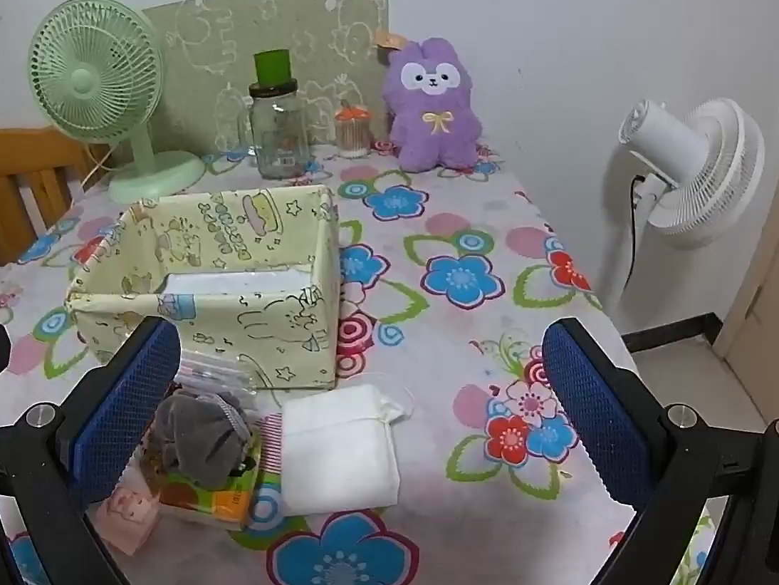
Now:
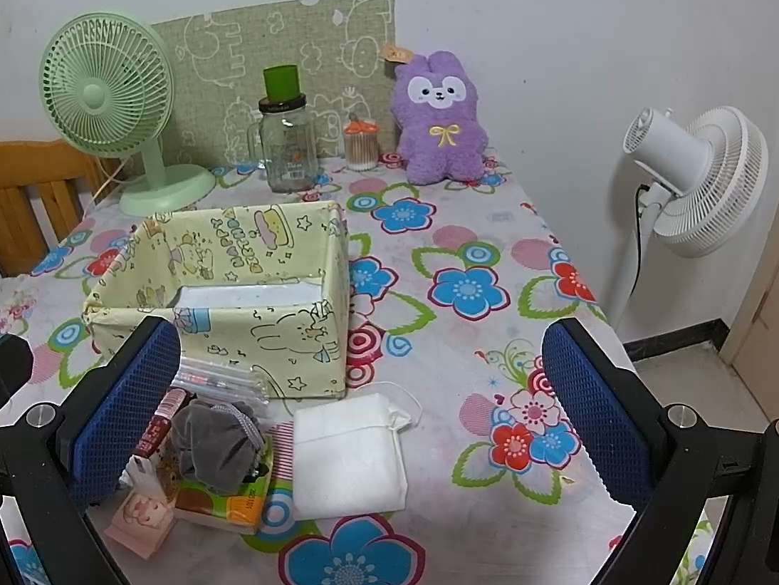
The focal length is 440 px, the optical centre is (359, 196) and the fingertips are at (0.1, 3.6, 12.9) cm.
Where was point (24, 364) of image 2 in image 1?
out of view
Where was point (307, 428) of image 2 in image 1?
[296, 420]
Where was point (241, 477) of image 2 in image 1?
[228, 470]
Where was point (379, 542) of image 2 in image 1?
[371, 539]
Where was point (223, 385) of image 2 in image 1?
[209, 375]
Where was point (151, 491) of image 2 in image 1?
[136, 485]
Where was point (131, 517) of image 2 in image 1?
[115, 512]
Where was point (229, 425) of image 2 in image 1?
[215, 417]
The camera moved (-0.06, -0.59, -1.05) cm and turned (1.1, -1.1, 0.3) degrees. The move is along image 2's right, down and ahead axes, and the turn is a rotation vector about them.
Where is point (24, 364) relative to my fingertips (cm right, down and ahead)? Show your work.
In image 1: out of view, so can't triangulate
Estimated depth ≈ 11.6 cm
Right of the camera ≈ -12.2 cm
Down from the camera ≈ 6.1 cm
Offset = (right, down, depth) − fingertips = (-12.2, 6.1, 11.6) − (0.1, 3.6, 12.9) = (-12.3, 2.5, -1.3) cm
Between the fingers? no
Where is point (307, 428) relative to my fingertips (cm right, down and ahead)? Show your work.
In image 1: (296, 420)
Lens distortion: too large to triangulate
Estimated depth ≈ 27.2 cm
Right of the camera ≈ -3.6 cm
Down from the camera ≈ 16.1 cm
Offset = (right, down, depth) − fingertips = (-3.6, 16.1, 27.2) − (0.1, 3.6, 12.9) = (-3.7, 12.5, 14.3) cm
Between the fingers? no
